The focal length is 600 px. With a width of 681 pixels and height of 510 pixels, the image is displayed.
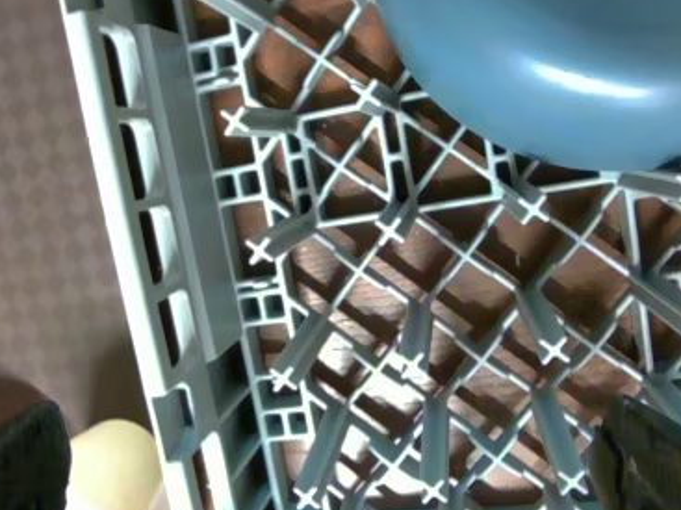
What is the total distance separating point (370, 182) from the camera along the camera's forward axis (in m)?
0.301

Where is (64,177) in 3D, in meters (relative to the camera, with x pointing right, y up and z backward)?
(-0.163, 0.046, -0.346)

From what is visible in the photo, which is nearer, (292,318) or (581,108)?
(581,108)

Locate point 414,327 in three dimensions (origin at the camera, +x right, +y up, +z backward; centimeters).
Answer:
(3.2, -3.1, -26.6)

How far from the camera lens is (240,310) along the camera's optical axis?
0.328m

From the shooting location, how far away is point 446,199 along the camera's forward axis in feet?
0.997

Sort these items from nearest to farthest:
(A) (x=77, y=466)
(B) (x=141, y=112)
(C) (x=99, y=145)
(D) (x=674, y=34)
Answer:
(D) (x=674, y=34), (C) (x=99, y=145), (B) (x=141, y=112), (A) (x=77, y=466)

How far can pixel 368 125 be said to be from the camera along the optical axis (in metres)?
0.297

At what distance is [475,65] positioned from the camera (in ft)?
0.688

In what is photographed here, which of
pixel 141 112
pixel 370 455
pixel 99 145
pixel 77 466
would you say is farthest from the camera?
pixel 370 455

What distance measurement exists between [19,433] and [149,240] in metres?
0.199

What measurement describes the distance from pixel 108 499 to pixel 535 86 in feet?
0.889

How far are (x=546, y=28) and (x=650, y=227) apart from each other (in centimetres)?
14.1

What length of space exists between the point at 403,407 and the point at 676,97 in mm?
210

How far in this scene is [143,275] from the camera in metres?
0.247

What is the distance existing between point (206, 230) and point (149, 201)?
50 mm

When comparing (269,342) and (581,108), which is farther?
(269,342)

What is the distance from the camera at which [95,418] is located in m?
0.373

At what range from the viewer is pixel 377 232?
1.034 feet

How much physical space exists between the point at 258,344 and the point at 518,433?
148 millimetres

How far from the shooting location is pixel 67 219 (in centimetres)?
35.1

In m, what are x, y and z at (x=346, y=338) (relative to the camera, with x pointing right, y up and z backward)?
(0.003, -0.044, -0.324)

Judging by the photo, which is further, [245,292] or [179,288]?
[245,292]
